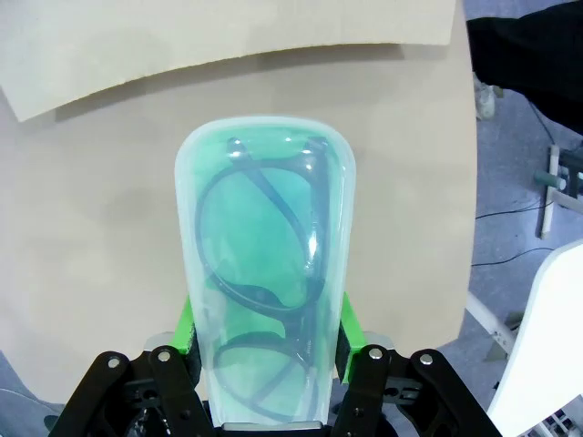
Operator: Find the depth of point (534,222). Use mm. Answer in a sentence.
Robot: The depth of point (534,222) is 1413 mm.
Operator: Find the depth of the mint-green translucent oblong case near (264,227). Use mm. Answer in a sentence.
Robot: The depth of the mint-green translucent oblong case near (264,227) is 108 mm.
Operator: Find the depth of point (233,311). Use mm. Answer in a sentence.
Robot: The depth of point (233,311) is 116 mm.
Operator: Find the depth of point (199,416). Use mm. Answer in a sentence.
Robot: The depth of point (199,416) is 74 mm.
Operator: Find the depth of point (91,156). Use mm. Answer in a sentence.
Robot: The depth of point (91,156) is 237 mm.
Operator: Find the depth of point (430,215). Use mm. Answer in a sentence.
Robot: The depth of point (430,215) is 299 mm.
